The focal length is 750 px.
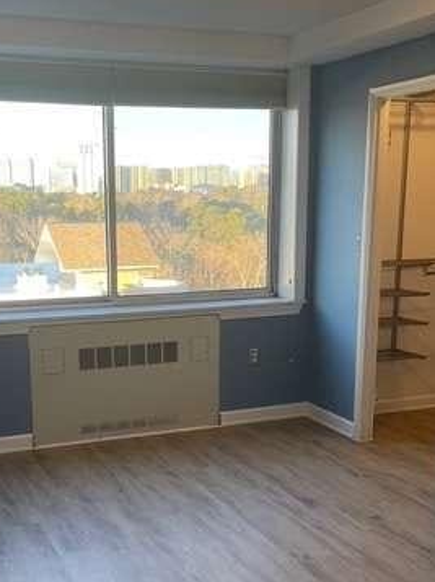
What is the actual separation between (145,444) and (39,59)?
2391 millimetres

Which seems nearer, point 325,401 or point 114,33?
point 114,33

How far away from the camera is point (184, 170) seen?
16.6ft

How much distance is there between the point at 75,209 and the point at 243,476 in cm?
197

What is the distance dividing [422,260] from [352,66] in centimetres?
153

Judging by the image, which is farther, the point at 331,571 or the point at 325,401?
the point at 325,401

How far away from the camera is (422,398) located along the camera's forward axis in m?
5.60

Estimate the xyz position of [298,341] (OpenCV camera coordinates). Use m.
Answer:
(0.57, 0.36, 5.32)

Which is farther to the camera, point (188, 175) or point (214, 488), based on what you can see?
point (188, 175)

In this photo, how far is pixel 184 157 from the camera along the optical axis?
5054mm

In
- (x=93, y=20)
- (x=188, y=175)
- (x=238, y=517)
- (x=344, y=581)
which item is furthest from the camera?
(x=188, y=175)

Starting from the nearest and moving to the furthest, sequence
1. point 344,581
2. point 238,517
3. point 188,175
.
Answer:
point 344,581 < point 238,517 < point 188,175

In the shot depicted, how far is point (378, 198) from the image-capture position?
4664 mm

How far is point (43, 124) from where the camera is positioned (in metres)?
4.64

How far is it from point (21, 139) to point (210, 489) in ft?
7.81

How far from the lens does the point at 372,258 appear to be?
470 centimetres

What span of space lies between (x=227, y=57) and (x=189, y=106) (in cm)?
38

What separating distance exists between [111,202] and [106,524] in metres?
2.16

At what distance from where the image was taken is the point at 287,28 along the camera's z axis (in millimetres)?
4593

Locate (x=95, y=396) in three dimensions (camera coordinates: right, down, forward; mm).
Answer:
(-780, 675, 4699)

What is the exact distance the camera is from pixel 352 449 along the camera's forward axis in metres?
4.66

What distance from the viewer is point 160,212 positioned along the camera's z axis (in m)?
5.02

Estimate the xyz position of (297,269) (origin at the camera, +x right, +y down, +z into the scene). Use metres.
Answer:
(0.54, -0.14, 5.24)
